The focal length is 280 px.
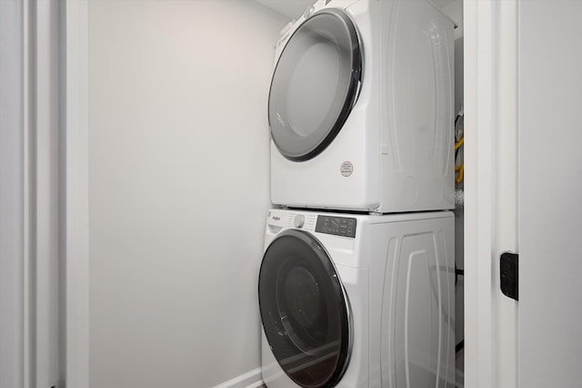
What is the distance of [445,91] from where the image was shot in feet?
4.89

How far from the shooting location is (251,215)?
1.72 m

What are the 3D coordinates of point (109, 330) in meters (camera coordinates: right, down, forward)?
(-0.83, 0.62, 1.28)

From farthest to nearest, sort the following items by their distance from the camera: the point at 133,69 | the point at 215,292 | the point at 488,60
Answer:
the point at 215,292 → the point at 133,69 → the point at 488,60

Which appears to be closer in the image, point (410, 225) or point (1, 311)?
point (1, 311)

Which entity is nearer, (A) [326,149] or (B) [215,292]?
(A) [326,149]

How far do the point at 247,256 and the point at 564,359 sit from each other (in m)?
1.42

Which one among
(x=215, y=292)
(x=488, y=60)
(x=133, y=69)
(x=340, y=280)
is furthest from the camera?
(x=215, y=292)

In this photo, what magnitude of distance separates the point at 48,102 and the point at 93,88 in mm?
979

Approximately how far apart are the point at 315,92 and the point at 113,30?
3.16ft

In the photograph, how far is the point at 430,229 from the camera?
1.36 metres

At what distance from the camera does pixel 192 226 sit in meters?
1.51

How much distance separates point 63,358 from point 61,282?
0.12 meters

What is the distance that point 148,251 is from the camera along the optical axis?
1380 millimetres

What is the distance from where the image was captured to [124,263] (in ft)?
4.31

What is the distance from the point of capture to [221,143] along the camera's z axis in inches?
63.2

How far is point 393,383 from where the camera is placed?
3.79 ft

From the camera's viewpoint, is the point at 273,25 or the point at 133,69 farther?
the point at 273,25

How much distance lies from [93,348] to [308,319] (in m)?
0.96

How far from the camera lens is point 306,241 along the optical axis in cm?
126

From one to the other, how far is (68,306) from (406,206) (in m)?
1.21

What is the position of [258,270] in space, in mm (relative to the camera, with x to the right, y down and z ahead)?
(-203, 479, 1757)

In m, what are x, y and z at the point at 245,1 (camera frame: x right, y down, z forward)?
(-0.27, -1.16, 1.68)
